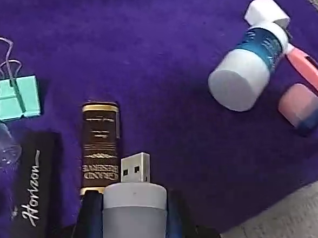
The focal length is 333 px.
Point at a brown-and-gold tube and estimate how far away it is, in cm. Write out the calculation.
Pixel: (99, 144)
Edge pixels: (81, 149), (118, 150)
Size in pixels = √((118 − 81)² + (150 − 149)²) = 37 px
True size ≈ 2.2 cm
Depth = focal length × true size ÷ size in pixels = 333 × 2.2 ÷ 37 = 19.8 cm
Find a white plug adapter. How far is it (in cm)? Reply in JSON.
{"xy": [267, 14], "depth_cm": 26.3}
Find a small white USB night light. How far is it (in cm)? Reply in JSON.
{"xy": [133, 216], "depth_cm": 10.9}
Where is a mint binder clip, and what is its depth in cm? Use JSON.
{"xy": [7, 92], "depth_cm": 20.3}
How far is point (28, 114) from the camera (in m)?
0.209
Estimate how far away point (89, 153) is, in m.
0.194
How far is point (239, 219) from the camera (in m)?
0.189
